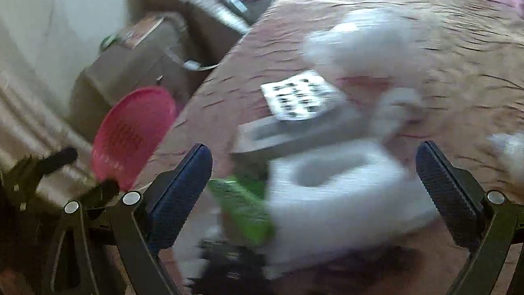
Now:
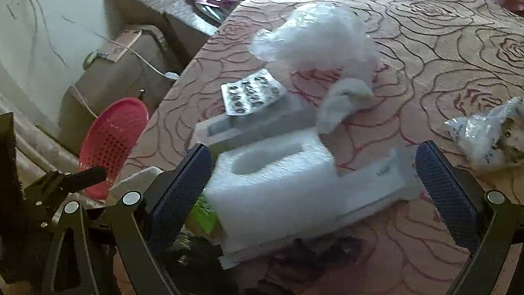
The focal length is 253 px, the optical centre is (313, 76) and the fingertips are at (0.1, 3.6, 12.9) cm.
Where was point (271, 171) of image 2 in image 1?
[336, 183]
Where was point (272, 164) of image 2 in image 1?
[336, 176]
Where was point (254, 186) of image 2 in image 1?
[317, 197]
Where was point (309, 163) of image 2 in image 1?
[378, 177]
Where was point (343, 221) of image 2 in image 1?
[396, 232]
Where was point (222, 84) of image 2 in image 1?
[263, 83]
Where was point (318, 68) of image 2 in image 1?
[371, 75]
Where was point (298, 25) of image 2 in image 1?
[356, 29]
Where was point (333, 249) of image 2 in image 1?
[383, 259]
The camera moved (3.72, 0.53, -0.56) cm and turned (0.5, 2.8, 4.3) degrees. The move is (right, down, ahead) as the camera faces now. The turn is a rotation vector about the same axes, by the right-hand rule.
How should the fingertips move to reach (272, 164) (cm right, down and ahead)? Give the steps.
In image 1: (336, 176)
Lens distortion: too large to triangulate
Depth ≈ 14.4 cm
Right of the camera ≈ -2.5 cm
Down from the camera ≈ 5.3 cm
From the fingertips = (right, down, depth) - fingertips = (-2.5, 5.3, 14.4) - (0.1, 3.6, 12.9) = (-2.6, 1.7, 1.5) cm
Between the fingers? no
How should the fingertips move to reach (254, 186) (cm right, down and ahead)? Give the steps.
In image 1: (317, 197)
Lens distortion: too large to triangulate
Depth ≈ 12.9 cm
Right of the camera ≈ -3.4 cm
Down from the camera ≈ 6.2 cm
From the fingertips = (right, down, depth) - fingertips = (-3.4, 6.2, 12.9) - (0.1, 3.6, 12.9) = (-3.5, 2.6, 0.0) cm
Between the fingers? no
